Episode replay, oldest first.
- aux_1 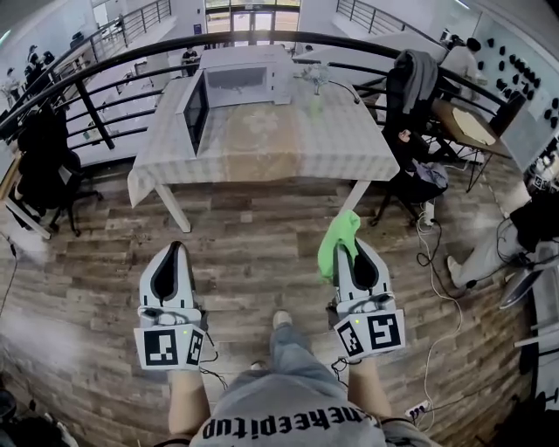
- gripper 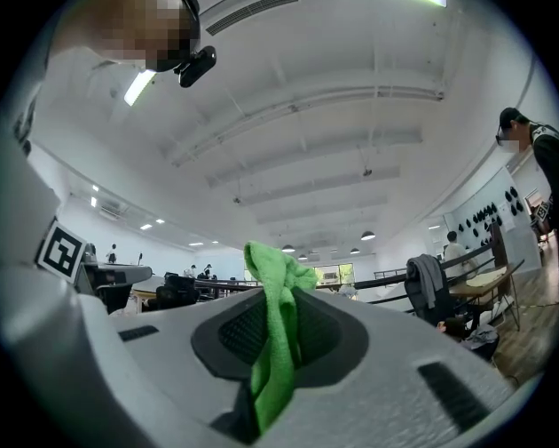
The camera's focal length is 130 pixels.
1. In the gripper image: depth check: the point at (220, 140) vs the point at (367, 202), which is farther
The point at (367, 202).
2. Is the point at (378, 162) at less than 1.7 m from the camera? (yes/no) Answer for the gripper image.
No.
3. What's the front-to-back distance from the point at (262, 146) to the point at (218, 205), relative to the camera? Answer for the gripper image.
1.88 m.
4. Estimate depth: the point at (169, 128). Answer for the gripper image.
1.79 m.
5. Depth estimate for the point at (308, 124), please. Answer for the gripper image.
2.17 m.
